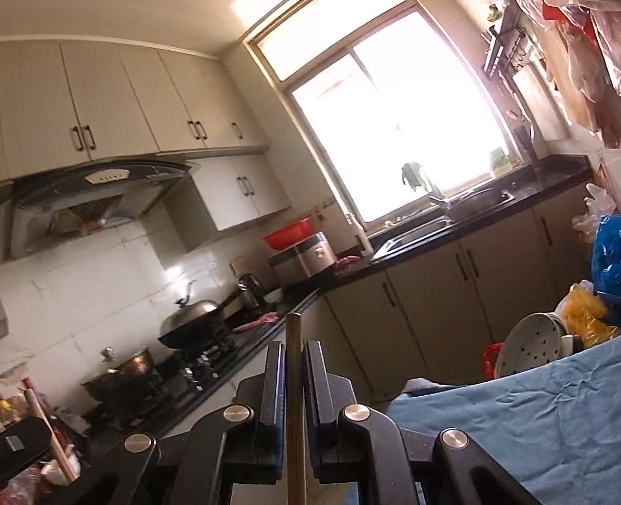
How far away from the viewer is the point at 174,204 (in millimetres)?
1655

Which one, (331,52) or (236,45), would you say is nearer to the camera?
(331,52)

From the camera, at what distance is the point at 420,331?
1.460 m

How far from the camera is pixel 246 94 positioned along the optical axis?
6.901ft

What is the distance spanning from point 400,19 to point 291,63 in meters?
0.855

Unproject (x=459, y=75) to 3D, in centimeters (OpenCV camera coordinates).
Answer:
(91.6, -107.1, 155.8)

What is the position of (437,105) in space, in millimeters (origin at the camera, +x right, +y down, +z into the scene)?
(785, -898, 1684)

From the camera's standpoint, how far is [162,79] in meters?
1.501

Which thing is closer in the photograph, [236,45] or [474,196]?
[474,196]

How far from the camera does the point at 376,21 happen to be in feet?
5.438

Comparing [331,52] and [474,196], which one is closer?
[474,196]

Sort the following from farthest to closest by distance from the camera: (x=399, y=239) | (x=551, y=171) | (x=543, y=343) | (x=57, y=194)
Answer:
(x=399, y=239) > (x=551, y=171) > (x=57, y=194) > (x=543, y=343)

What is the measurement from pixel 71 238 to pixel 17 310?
43.3 cm

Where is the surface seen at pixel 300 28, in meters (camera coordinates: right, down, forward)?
(-0.041, -1.644, 1.906)

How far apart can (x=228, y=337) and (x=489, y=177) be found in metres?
1.679

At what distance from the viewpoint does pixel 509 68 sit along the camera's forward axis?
116.5 cm

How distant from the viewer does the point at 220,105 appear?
185.4 centimetres

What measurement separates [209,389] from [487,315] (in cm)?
120.6

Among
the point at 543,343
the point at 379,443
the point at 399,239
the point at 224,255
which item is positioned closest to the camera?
the point at 379,443

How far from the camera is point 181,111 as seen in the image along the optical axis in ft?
5.029

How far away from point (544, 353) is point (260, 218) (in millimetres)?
1676

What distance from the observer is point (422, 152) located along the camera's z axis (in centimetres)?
182.9

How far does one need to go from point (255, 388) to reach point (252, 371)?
1077mm
